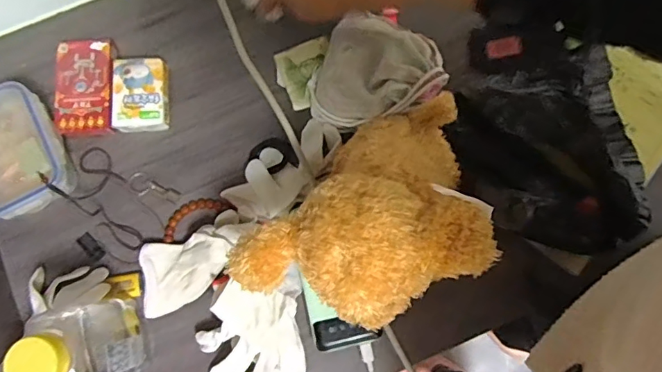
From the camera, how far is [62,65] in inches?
21.68

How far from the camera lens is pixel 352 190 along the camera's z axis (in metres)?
0.354

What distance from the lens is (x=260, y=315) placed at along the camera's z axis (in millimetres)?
474

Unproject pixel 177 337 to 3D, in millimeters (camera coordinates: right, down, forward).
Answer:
(-157, 154, 511)

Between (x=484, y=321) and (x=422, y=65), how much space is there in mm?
273

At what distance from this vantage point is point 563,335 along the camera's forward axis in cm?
35.6

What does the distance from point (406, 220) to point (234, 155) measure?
0.254 metres

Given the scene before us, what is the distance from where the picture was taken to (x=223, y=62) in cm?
56.1

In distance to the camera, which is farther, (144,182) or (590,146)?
(144,182)

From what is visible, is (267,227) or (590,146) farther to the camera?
(590,146)

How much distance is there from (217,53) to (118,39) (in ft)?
0.386

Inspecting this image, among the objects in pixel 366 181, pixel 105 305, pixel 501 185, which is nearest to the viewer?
pixel 366 181

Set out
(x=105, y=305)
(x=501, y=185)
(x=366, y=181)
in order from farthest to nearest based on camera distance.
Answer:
(x=501, y=185)
(x=105, y=305)
(x=366, y=181)

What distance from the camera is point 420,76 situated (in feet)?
1.587

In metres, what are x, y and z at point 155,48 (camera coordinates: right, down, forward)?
(-0.199, -0.156, 0.569)

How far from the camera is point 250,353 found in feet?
1.580

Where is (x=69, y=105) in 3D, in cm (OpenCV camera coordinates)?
(-28.2, -8.7, 54.1)

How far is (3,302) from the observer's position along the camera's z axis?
1.668 feet

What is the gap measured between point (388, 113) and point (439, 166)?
0.259 feet

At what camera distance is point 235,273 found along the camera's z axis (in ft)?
1.180

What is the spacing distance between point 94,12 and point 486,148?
471 mm

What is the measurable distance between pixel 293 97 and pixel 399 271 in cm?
27.4

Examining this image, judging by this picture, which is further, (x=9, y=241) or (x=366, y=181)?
(x=9, y=241)
